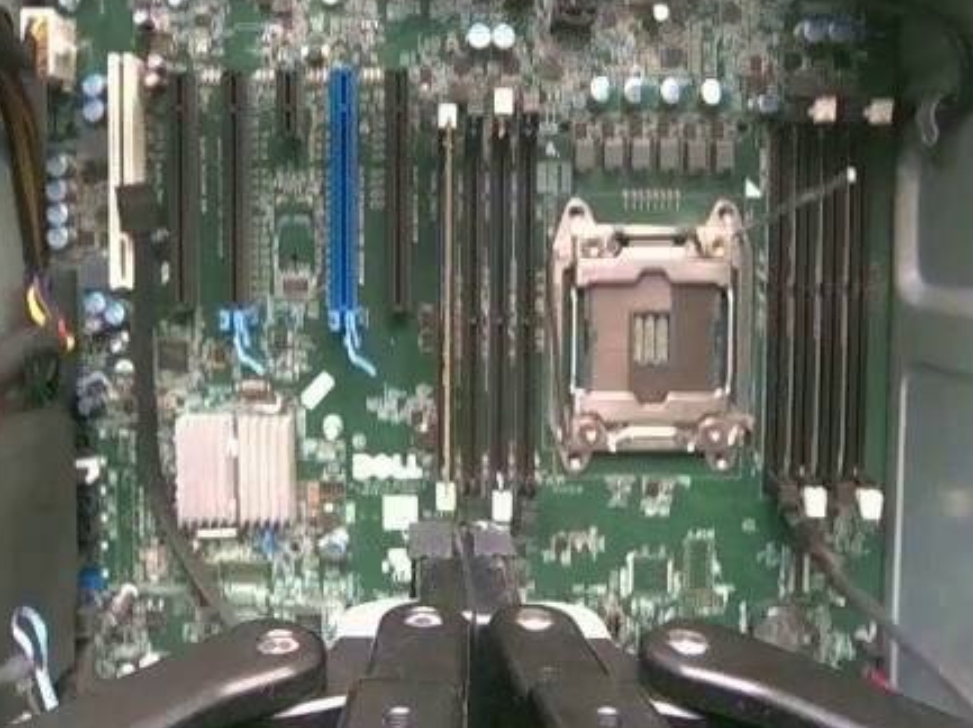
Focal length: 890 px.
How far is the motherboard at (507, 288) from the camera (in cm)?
33.8
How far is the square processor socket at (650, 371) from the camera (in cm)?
33.6
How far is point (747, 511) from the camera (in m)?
0.339
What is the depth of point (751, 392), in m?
0.337
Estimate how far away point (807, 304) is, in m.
0.332
